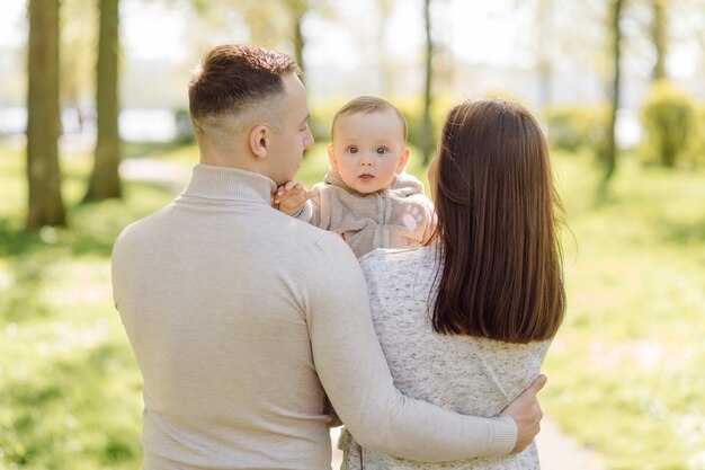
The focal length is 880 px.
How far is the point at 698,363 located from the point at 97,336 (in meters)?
4.81

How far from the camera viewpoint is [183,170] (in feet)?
86.6

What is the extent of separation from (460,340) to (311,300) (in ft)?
1.44

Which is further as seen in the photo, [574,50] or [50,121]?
[574,50]

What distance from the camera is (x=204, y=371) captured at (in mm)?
2066

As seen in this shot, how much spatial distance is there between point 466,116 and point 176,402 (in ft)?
3.25

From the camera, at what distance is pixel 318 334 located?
197 cm

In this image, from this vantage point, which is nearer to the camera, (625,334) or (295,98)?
(295,98)

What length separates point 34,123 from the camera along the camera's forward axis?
13023 millimetres

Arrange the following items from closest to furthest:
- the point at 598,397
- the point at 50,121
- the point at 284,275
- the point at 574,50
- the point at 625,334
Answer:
the point at 284,275, the point at 598,397, the point at 625,334, the point at 50,121, the point at 574,50

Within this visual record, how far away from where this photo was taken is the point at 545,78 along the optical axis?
57344 millimetres

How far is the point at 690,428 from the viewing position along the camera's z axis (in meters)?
5.58

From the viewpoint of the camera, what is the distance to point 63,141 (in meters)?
40.9

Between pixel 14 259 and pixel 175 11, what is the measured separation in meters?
7.76

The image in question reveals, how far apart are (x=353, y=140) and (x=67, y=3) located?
53.1 feet

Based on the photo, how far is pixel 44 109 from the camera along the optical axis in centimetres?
1297

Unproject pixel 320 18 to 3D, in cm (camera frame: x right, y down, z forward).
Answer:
(-105, -707, 2878)

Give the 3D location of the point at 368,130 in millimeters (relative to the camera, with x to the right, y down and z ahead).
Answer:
(52, -330, 2775)

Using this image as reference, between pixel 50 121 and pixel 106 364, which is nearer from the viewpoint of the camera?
pixel 106 364

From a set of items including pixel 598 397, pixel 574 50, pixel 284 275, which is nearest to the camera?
pixel 284 275

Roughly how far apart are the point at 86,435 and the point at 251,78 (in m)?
3.56

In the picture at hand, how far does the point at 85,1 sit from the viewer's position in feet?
62.6

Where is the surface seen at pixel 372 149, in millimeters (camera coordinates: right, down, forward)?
(62, -271, 2781)
